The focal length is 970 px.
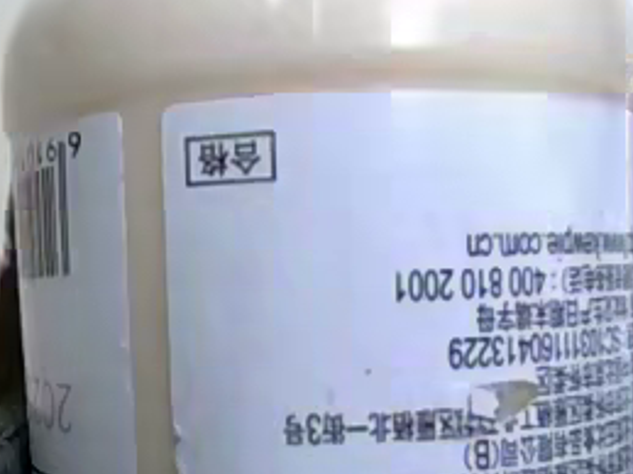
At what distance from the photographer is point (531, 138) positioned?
2.85 inches

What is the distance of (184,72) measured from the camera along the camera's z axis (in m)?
0.069

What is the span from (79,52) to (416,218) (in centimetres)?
2.8

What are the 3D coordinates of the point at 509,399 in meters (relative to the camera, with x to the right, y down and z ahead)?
(0.014, 0.012, 0.069)

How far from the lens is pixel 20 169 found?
7.8 cm

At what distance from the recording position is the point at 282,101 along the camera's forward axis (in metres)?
0.068

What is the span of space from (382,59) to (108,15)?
0.020 metres

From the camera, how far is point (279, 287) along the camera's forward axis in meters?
0.066

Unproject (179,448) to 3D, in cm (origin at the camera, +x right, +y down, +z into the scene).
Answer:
(-1.0, 1.5, 6.7)

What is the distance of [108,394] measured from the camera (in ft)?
0.228

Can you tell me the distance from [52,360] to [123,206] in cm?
1.4

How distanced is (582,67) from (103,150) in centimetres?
3.7

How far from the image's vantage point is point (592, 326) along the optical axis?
0.074 meters

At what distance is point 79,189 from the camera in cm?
7.2

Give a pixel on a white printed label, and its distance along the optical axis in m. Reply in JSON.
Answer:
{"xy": [392, 453], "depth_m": 0.066}
